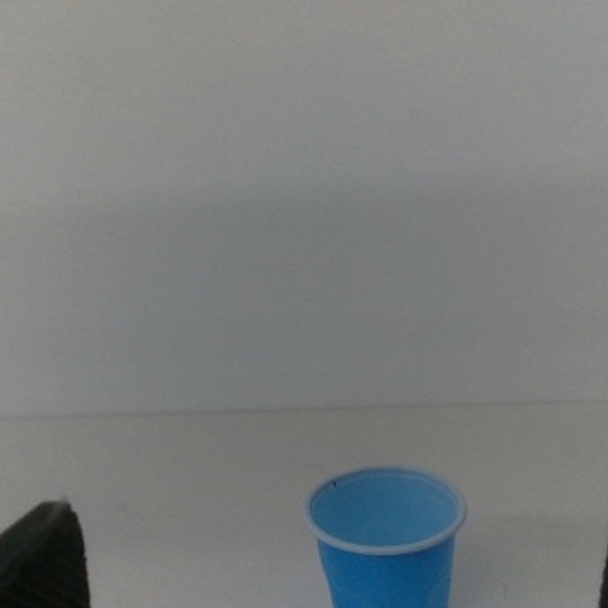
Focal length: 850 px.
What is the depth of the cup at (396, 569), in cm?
36.9
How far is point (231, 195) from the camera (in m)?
0.615
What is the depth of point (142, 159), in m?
0.610
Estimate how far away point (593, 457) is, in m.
0.567
